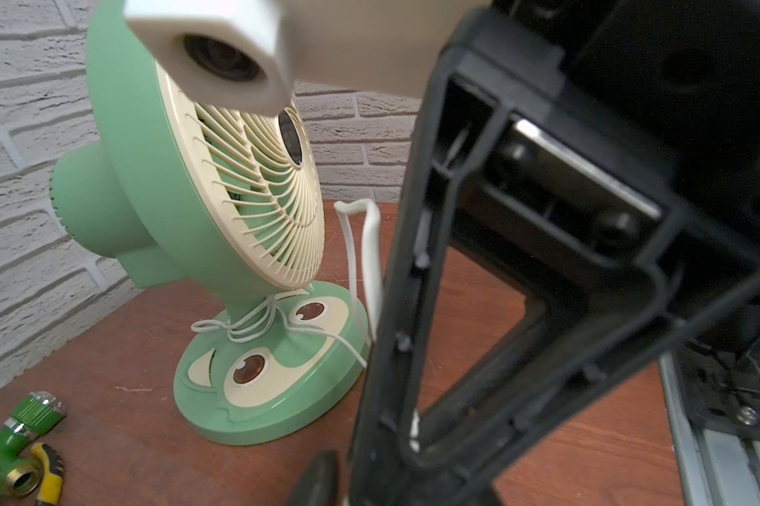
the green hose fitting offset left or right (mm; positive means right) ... -326
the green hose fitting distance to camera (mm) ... 300
